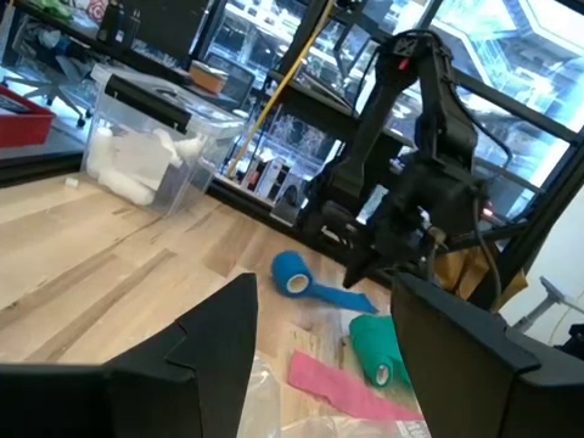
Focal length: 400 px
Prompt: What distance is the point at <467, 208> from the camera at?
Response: 19.3 inches

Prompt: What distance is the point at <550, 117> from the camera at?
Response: 121.1 inches

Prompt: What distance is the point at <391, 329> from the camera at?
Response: 19.6 inches

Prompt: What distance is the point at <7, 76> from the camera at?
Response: 122.3 inches

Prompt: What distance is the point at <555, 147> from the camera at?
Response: 127.6 inches

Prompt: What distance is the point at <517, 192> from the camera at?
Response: 95.5 inches

